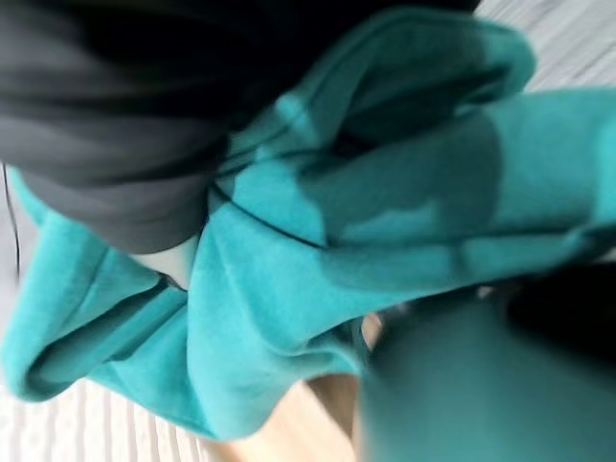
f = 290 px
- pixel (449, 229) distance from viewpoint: 7 cm
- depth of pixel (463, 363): 7 cm
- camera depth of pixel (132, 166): 6 cm
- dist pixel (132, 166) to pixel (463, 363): 9 cm
